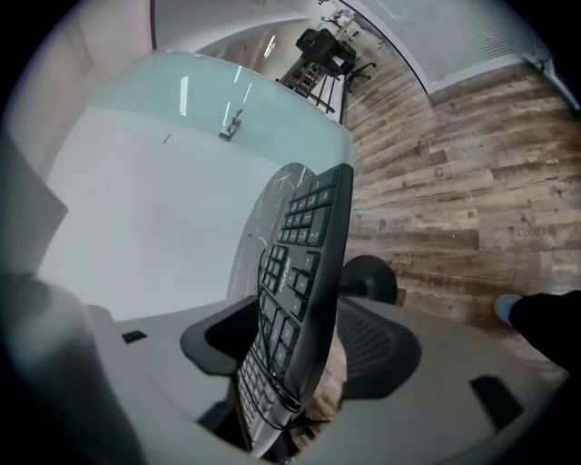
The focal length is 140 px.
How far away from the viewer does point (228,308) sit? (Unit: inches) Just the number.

2.5

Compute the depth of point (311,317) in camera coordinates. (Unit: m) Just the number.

0.087

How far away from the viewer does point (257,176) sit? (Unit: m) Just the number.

0.839

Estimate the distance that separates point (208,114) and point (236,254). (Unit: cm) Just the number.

96.0

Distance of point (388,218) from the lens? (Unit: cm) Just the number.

78.0

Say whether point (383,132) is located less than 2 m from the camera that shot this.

Yes.

